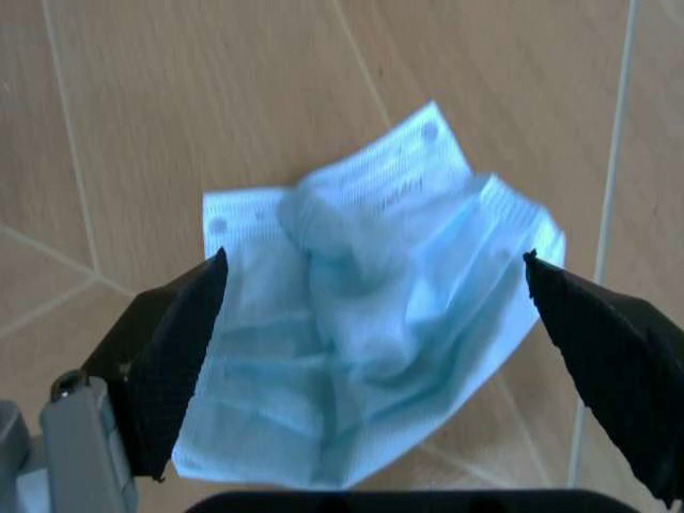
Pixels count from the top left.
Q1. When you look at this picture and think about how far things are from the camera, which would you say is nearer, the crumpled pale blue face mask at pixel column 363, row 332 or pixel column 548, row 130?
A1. The crumpled pale blue face mask at pixel column 363, row 332.

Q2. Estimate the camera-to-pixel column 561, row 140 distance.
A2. ~151 mm.

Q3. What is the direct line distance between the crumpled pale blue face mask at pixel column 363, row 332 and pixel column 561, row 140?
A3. ~112 mm.

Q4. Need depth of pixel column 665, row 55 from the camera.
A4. ~157 mm.

